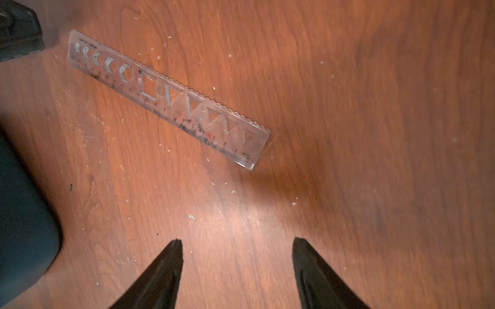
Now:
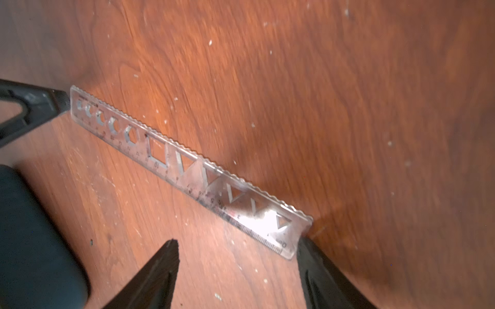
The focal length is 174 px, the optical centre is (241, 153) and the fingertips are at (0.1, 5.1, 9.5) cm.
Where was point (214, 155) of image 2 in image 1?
[197, 84]
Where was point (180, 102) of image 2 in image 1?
[172, 40]
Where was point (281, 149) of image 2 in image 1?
[249, 73]
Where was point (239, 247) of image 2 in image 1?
[213, 164]
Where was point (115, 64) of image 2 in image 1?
[118, 8]
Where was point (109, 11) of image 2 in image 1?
out of view
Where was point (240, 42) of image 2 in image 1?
out of view
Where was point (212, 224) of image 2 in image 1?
[191, 147]
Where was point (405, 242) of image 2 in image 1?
[331, 138]
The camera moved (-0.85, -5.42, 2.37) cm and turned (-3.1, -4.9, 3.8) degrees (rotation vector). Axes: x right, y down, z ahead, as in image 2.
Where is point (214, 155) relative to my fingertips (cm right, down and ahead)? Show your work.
Match in image 1: (197, 84)
Lens distortion: small
Without the rotation = (197, 84) rotated by (3.1, 4.9, -3.8) degrees = (207, 77)
Shift in y = 77 − 155 = -78 px
Pixels from centre = 77 − 153 = -76 px
Depth = (focal length × move down − pixels from centre × move ahead) / shift = (174 × (-5.42) − (-76) × 2.37) / (-78) = (-943.08 − (-180.12)) / (-78) = -762.96 / (-78) = 9.8 cm
Right of the camera = (x − centre x) × depth / focal length = (214 − 241) × 9.8 / 174 = -1.5 cm
Down from the camera = (y − centre y) × depth / focal length = (155 − 153) × 9.8 / 174 = 0.1 cm
From the fingertips = (right, down, depth) − fingertips = (-1.5, 0.1, 9.8) − (0.1, 5.1, 9.5) = (-1.6, -5.0, 0.3) cm
Would the fingertips close on that exact spot? no
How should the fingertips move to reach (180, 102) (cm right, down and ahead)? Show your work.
Match in image 1: (172, 40)
Lens distortion: small, but non-square pixels can throw off triangulation
Estimated depth ≈ 10.7 cm
Right of the camera ≈ -3.8 cm
Down from the camera ≈ -2.9 cm
From the fingertips = (right, down, depth) − fingertips = (-3.8, -2.9, 10.7) − (0.1, 5.1, 9.5) = (-3.9, -8.0, 1.2) cm
Would the fingertips close on that exact spot? no
